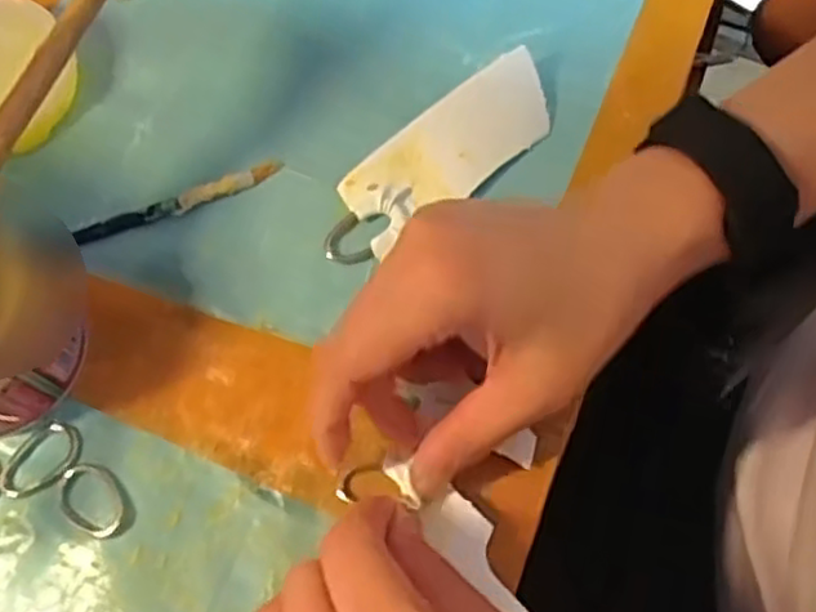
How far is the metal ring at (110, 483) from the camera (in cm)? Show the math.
Edges: (96, 464), (96, 539)
Real span ≈ 2.6 cm
Span in pixels = 539 - 464 = 75 px
Focal length ≈ 840 px
Depth = focal length · real span / span in pixels = 840 · 2.6 / 75 = 29.1 cm
